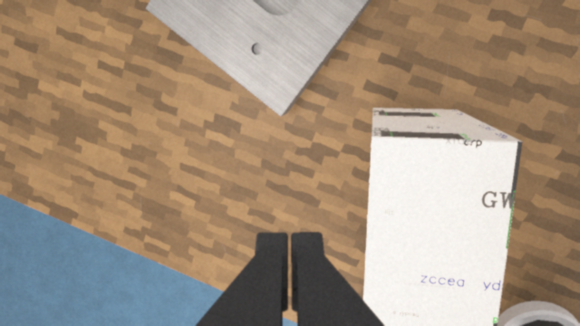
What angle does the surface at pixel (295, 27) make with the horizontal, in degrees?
Around 0°

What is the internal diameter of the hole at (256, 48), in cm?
Around 1.1 centimeters

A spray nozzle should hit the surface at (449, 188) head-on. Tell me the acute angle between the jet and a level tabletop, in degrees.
Around 90°

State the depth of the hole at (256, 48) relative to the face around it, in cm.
Around 0.7 centimeters

